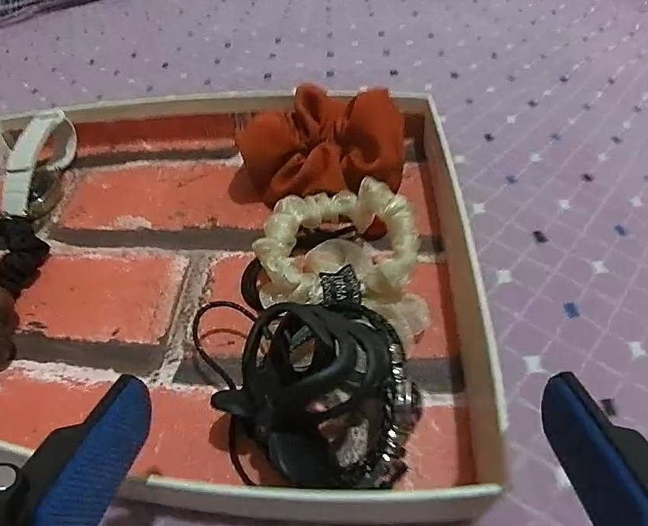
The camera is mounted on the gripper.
Q1. Would you say the spot at pixel (x=582, y=434) is behind the spot at pixel (x=194, y=304), depth-wise, from the camera's view?
1) No
2) Yes
A1. 1) No

Q2. Next, the distance between the spot at pixel (x=194, y=304) and the spot at pixel (x=324, y=466).
1) 10 cm
2) 3 cm
3) 1 cm
4) 5 cm
A2. 1) 10 cm

Q3. Is the spot at pixel (x=324, y=466) at a shallower depth than the spot at pixel (x=326, y=77)?
1) No
2) Yes
A3. 2) Yes

Q4. From the camera's point of view, is the spot at pixel (x=600, y=249) or the spot at pixel (x=358, y=497) farther away?
1) the spot at pixel (x=358, y=497)
2) the spot at pixel (x=600, y=249)
A4. 2) the spot at pixel (x=600, y=249)

Q5. Find the real distance, not the image one, between the spot at pixel (x=165, y=52) and the spot at pixel (x=326, y=77).
1) 14 cm
2) 20 cm
A5. 2) 20 cm

